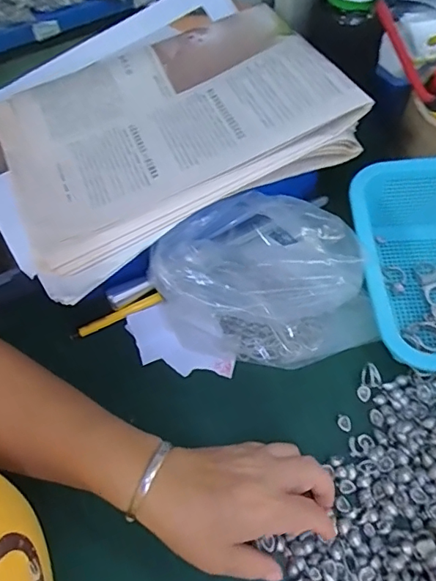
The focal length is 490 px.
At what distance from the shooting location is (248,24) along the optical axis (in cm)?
46.8

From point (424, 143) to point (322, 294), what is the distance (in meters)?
0.180

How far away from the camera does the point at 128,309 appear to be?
1.516 feet

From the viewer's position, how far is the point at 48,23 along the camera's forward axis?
7.525ft

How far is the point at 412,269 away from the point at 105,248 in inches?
11.25

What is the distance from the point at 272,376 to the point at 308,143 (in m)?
0.198

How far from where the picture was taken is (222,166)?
0.383 meters

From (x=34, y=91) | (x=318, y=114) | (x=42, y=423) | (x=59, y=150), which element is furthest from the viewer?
(x=34, y=91)

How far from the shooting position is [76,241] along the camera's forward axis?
0.374m

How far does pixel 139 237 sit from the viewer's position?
37.6 cm

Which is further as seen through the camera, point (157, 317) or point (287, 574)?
point (157, 317)

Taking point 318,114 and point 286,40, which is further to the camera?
point 286,40

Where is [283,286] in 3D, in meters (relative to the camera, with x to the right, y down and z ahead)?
(0.054, -0.003, 0.406)

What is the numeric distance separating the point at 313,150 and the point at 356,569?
0.314 metres

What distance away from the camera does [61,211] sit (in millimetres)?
404

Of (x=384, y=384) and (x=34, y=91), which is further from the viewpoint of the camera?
(x=34, y=91)

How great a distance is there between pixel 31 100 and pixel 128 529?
386mm

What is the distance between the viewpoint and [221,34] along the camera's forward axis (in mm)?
480

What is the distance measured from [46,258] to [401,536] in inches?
13.30

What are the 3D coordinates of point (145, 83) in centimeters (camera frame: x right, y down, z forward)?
(-6.8, -19.4, 45.5)

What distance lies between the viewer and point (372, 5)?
405mm

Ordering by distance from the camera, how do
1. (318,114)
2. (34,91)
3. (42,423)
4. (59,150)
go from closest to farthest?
(42,423), (318,114), (59,150), (34,91)

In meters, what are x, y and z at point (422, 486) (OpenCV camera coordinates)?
(0.153, 0.147, 0.370)
